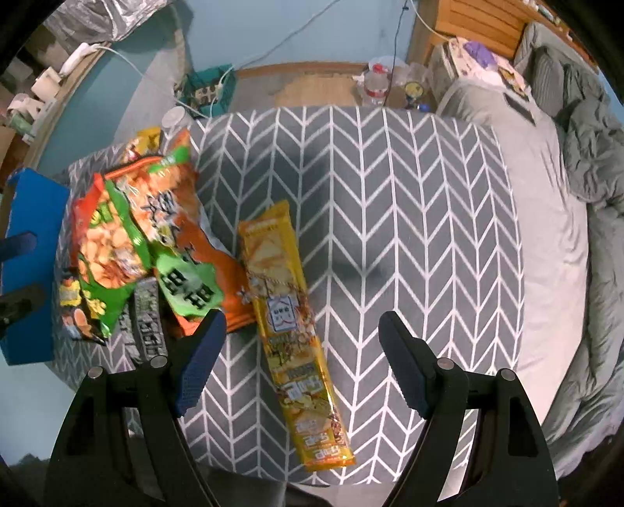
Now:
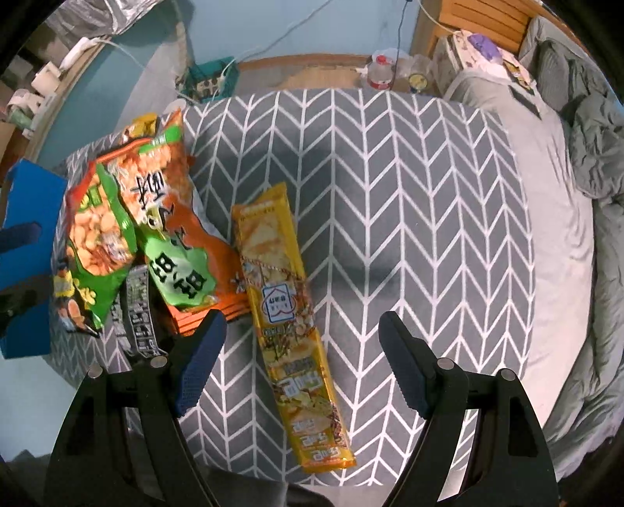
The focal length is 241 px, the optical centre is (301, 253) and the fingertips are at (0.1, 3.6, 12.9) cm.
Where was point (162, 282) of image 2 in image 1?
[172, 295]
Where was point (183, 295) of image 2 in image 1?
[192, 307]
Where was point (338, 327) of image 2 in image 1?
[337, 335]
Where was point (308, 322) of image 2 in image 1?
[310, 331]
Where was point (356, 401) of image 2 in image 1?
[354, 403]
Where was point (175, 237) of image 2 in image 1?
[185, 253]
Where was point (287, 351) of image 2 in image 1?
[290, 358]
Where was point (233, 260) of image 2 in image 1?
[238, 273]
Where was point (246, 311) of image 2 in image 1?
[251, 321]
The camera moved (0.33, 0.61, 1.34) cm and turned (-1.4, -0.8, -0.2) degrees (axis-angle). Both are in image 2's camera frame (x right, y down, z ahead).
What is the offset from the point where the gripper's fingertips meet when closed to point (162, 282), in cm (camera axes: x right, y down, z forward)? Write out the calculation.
In image 1: (172, 295)
Lens distortion: too large to triangulate
Depth ~ 14.2 cm
Right of the camera ~ -9.4 cm
Down from the camera ~ 1.9 cm
Offset = (right, down, depth) - fingertips = (-9.4, 1.9, 14.2) - (0.1, 3.6, 12.9) = (-9.5, -1.7, 1.3) cm
Would closing now pinch that exact spot? no
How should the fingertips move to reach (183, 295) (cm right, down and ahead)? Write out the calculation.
In image 1: (192, 307)
Lens distortion: too large to triangulate
Depth ~ 15.0 cm
Right of the camera ~ -8.1 cm
Down from the camera ~ 2.9 cm
Offset = (right, down, depth) - fingertips = (-8.1, 2.9, 15.0) - (0.1, 3.6, 12.9) = (-8.2, -0.7, 2.1) cm
Would closing now pinch that exact spot? no
